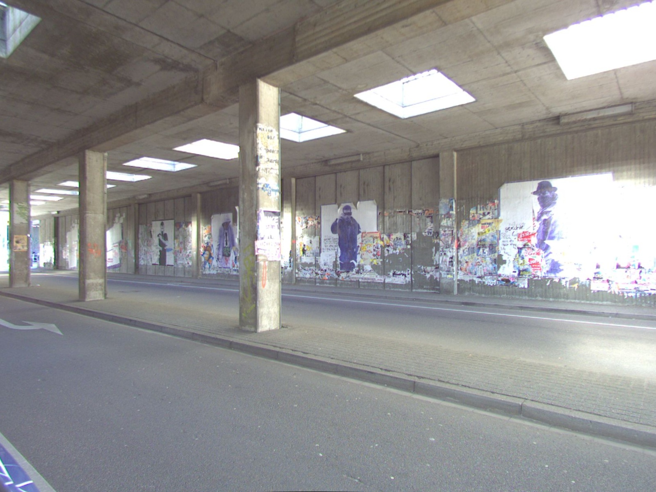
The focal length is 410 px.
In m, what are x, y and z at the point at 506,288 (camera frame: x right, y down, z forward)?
(5.23, 1.22, 12.21)

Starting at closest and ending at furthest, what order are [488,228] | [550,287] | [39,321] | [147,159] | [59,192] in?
[39,321] → [550,287] → [488,228] → [147,159] → [59,192]

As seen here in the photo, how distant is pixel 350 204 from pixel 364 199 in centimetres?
70

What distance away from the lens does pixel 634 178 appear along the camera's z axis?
10353 millimetres

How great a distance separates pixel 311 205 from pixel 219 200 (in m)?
6.21

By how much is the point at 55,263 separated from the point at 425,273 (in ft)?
116

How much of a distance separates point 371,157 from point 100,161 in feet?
28.7

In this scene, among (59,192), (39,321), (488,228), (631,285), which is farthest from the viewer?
(59,192)

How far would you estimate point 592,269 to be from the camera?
1089cm

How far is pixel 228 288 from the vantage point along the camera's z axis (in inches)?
684

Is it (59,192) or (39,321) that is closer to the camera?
(39,321)

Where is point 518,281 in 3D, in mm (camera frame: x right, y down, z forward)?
(5474, 1007, 11985)

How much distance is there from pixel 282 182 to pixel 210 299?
274 inches

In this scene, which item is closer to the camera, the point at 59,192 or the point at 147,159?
the point at 147,159

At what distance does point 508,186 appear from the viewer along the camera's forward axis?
40.0 feet

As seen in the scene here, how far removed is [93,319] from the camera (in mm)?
8897

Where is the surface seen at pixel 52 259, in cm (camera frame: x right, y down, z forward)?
(-2472, 116, 3589)

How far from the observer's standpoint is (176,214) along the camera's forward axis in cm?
2356

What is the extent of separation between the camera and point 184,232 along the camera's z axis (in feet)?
75.6

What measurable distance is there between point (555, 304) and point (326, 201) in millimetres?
8870

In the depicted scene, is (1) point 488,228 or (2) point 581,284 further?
(1) point 488,228

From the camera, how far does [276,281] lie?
6.85 meters

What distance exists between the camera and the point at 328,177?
1644 centimetres
